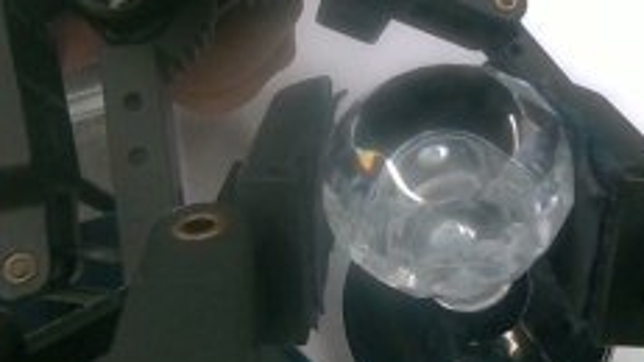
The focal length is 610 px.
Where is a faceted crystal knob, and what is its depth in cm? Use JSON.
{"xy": [447, 187], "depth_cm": 8.1}
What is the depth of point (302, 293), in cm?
7.6
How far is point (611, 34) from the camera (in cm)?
25.9
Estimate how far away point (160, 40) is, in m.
0.116
